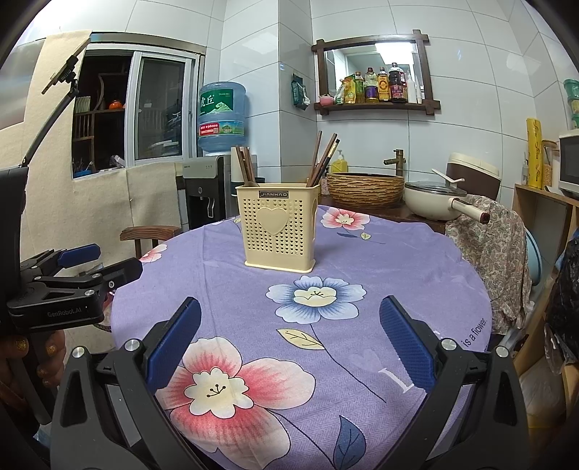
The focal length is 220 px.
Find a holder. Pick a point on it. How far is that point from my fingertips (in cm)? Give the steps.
Where the fingertips would meet: pixel (291, 294), depth ≈ 12.9 cm
Holder: pixel (278, 213), depth ≈ 37.9 cm
Ahead = object depth - fingertip depth = 37.9 - 12.9 = 25.0 cm
Right of the fingertips ≈ -1.9 cm
Down from the fingertips ≈ -7.1 cm
Total distance = √(ahead² + right² + down²) = √(25.0² + (-1.9)² + (-7.1)²) = 26.1 cm
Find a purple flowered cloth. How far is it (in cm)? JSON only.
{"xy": [290, 376], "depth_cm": 18.5}
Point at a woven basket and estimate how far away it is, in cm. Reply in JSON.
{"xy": [358, 189], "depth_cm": 89.0}
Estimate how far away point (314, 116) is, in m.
1.302
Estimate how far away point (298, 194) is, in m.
0.358
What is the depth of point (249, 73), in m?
1.046
